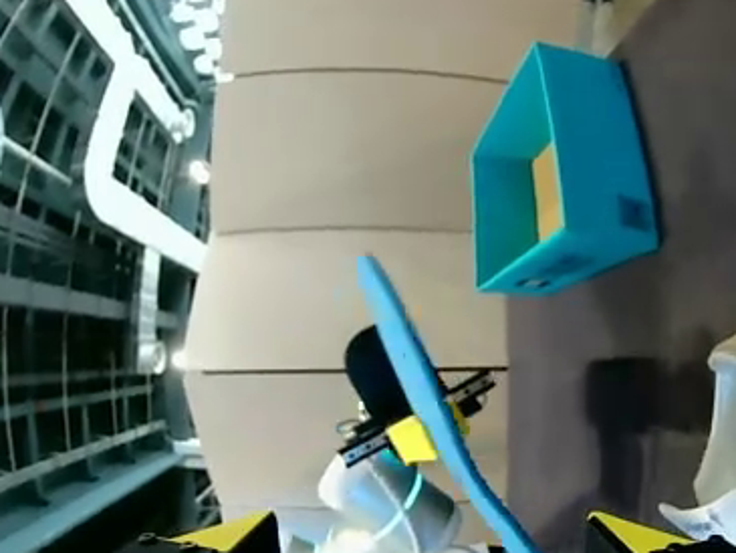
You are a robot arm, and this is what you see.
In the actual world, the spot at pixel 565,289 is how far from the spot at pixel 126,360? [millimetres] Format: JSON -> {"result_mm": 6846}
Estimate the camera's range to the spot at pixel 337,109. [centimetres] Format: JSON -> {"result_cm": 195.3}
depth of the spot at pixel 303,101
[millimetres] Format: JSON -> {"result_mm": 1941}
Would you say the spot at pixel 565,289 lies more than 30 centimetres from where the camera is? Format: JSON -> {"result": true}
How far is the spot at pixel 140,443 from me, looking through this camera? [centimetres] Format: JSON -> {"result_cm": 608.6}
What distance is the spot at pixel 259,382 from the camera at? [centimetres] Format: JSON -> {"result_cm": 167.9}
